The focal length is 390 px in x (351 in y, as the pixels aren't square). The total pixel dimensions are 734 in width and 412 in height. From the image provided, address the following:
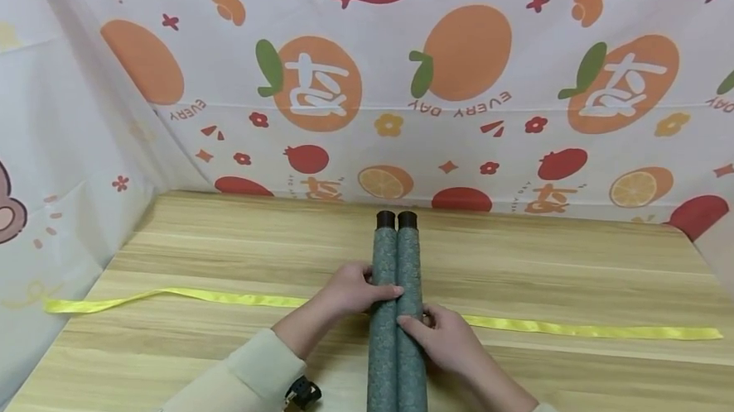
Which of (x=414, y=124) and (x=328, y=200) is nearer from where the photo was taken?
(x=414, y=124)

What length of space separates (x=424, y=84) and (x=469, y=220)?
1.031ft

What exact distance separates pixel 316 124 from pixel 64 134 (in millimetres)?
329

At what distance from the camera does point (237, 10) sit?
466mm

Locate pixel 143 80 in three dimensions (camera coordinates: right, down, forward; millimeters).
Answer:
(-317, -198, 549)

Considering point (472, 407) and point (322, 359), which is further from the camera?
point (322, 359)

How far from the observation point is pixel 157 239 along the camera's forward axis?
25.36 inches

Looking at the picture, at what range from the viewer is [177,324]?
1.774ft

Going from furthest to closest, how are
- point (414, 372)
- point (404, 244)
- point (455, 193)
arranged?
point (455, 193) > point (404, 244) > point (414, 372)

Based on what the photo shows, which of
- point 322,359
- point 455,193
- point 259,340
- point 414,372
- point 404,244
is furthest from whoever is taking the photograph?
point 455,193

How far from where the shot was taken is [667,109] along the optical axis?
582 mm

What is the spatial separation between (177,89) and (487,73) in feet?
1.419

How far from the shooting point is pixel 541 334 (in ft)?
1.877

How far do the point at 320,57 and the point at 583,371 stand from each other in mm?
581

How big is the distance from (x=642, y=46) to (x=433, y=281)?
0.443 meters

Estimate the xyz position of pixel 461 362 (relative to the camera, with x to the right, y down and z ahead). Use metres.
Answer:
(0.104, 0.193, 0.430)

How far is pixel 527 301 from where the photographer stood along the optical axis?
0.608 meters

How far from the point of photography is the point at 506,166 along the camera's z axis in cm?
66.8

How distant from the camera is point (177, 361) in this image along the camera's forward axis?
0.497 metres

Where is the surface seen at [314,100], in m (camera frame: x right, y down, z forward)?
(-0.075, -0.167, 0.561)

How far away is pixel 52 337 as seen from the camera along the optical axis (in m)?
0.504

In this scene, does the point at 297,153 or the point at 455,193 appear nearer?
the point at 297,153

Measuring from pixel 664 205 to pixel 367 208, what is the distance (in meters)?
0.530
